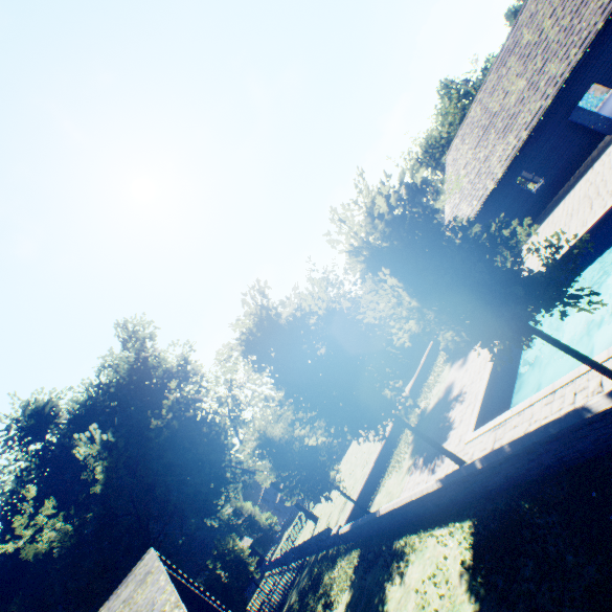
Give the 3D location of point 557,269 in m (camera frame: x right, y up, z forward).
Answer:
(4.70, 0.69, 6.10)

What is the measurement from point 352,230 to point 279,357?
604 centimetres

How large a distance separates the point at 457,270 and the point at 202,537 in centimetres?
8072

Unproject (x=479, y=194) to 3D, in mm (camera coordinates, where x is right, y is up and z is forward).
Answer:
(12306, 7935, 23058)

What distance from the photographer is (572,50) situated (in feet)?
54.2

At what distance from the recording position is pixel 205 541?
225 ft

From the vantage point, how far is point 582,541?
5.25 m

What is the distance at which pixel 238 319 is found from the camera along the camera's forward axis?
13.8m

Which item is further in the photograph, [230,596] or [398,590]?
[230,596]

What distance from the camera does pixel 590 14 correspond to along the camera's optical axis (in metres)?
15.7

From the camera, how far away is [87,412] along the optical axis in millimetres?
38606

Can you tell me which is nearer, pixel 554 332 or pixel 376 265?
pixel 376 265

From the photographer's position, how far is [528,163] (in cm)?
2016

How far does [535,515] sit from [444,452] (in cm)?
376

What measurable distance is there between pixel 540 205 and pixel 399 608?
74.8ft

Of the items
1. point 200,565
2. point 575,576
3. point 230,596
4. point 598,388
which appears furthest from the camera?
point 200,565

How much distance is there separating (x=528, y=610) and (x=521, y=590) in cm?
31

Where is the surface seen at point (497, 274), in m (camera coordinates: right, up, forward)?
(3.24, 0.54, 5.55)

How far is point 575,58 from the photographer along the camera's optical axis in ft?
53.7

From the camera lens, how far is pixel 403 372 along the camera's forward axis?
3857 cm

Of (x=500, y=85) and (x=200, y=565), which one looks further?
(x=200, y=565)

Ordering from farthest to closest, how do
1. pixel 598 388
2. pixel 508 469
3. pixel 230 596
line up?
pixel 230 596
pixel 508 469
pixel 598 388

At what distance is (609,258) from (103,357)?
185 ft
